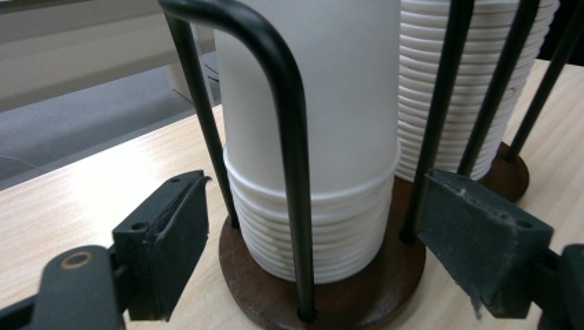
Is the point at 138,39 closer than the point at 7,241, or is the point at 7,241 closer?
the point at 7,241

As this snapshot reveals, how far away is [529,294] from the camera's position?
6.3 centimetres

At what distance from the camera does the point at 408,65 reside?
147mm

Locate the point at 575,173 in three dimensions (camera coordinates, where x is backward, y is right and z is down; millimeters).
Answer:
(-197, 188, 6)

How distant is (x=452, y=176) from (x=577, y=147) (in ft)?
0.692

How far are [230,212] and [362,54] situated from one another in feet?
0.349

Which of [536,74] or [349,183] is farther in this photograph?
[536,74]

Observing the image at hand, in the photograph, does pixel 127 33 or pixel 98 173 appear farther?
pixel 127 33

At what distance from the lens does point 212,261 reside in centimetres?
16.3

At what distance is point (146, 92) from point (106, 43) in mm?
704

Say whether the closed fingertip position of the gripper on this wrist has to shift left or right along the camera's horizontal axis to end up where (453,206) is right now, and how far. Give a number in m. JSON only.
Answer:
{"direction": "right", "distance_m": 0.033}

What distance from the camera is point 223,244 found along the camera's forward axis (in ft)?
0.513

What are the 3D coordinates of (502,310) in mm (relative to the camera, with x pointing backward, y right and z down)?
(-66, 47, 32)

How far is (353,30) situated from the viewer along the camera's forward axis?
7.9 centimetres

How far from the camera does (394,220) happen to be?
16.0 centimetres

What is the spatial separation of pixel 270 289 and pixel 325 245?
0.038m

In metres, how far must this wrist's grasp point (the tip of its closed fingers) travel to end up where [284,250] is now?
0.032

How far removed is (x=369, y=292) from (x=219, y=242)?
79 millimetres

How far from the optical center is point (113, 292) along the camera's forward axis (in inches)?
2.00

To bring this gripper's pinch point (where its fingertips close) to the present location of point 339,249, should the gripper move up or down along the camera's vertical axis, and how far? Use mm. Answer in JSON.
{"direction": "down", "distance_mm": 27}

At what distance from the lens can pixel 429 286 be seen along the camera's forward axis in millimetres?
143

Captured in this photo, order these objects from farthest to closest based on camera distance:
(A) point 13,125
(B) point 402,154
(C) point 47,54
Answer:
(A) point 13,125 → (C) point 47,54 → (B) point 402,154

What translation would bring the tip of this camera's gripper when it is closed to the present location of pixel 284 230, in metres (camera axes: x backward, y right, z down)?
(0.000, -0.012, 0.017)

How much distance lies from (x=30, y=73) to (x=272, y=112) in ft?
4.608

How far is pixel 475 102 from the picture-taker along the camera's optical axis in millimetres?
142

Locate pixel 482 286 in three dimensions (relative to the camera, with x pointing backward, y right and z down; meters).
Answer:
(-0.069, 0.044, 0.028)

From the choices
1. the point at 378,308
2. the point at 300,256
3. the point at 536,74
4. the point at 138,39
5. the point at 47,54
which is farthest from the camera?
the point at 138,39
